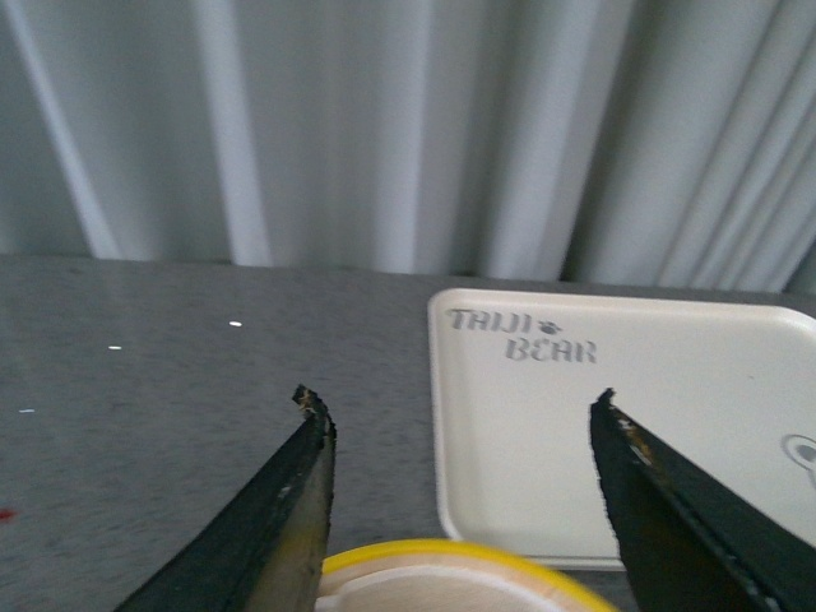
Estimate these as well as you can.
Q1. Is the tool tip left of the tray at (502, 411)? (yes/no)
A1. yes

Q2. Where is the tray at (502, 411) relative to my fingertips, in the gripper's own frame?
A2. 2.5 in to the right, 7.4 in down, 8.7 in forward

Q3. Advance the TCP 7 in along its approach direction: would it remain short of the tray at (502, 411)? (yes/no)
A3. yes

